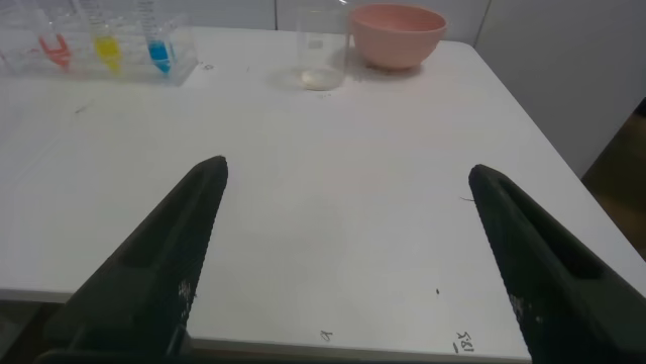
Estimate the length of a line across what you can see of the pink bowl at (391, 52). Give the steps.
Real size: about 12.5 cm
Edges: (354, 36), (441, 36)
Size in pixels = 441 - 354 = 87 px
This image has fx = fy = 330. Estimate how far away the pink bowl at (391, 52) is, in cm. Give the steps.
Depth = focal length * real size / size in pixels = 330 * 12.5 / 87 = 47.4 cm
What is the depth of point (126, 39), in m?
0.446
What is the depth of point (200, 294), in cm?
23.1
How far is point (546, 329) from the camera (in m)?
0.079
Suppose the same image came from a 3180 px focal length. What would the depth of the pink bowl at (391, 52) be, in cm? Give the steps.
Depth = focal length * real size / size in pixels = 3180 * 12.5 / 87 = 456.9 cm
